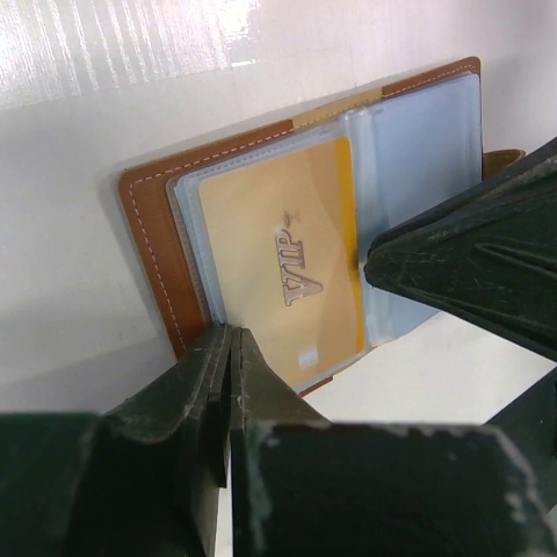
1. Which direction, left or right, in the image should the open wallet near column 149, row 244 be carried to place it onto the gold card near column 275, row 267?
right
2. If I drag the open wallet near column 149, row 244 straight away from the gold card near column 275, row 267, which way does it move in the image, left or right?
left
